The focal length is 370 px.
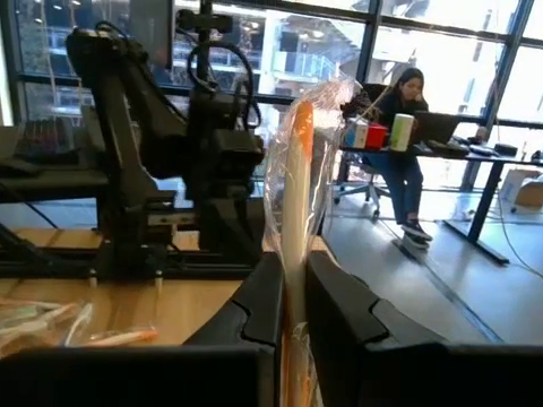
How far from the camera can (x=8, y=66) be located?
297.5 cm

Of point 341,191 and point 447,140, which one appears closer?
point 447,140

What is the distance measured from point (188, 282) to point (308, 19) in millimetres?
3223

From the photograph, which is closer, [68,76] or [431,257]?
[431,257]

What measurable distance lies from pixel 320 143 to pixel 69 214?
952 mm

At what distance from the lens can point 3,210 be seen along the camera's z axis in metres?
0.818

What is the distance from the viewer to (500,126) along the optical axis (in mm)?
3921

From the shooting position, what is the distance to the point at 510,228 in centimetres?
345.9

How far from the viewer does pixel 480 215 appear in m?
3.030

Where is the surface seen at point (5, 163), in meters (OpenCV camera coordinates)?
(-0.615, -0.093, 0.819)

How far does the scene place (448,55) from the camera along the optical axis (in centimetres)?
351.2

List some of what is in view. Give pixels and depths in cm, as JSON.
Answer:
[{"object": "orange handle", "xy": [301, 170], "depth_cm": 10.9}]

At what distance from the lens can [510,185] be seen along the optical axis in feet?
13.106

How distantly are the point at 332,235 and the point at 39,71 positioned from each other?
2.880 metres

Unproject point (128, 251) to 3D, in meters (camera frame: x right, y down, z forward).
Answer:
(-0.246, 0.083, 0.619)

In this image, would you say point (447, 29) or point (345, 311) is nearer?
point (345, 311)

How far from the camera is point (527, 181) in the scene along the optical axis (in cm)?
388.1

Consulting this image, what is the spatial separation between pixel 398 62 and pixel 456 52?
59.0 cm
